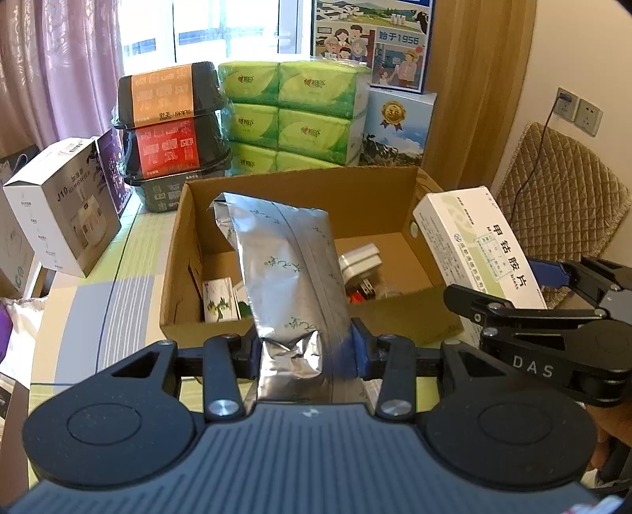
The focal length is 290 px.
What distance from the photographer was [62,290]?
1.141 ft

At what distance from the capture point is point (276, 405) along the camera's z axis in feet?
0.199

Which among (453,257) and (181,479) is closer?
(181,479)

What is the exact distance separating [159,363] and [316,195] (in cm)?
34.3

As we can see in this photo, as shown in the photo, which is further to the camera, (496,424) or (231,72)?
(231,72)

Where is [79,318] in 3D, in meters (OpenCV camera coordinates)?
(-0.331, 0.096, 0.319)

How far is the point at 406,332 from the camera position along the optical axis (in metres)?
0.285

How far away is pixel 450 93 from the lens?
625 millimetres

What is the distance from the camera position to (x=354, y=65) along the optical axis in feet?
1.251

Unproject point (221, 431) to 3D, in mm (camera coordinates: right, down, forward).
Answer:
(-18, 37, 51)

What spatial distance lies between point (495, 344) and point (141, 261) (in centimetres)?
46.4

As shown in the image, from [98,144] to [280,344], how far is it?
1.590 ft

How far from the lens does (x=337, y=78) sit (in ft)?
1.252

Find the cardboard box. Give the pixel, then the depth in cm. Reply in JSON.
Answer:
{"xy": [300, 186], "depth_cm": 38.1}

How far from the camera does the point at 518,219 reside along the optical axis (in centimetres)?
76.7

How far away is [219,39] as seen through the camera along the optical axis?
1.310 m

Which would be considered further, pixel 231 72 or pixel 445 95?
pixel 445 95

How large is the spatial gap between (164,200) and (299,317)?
1.527 feet
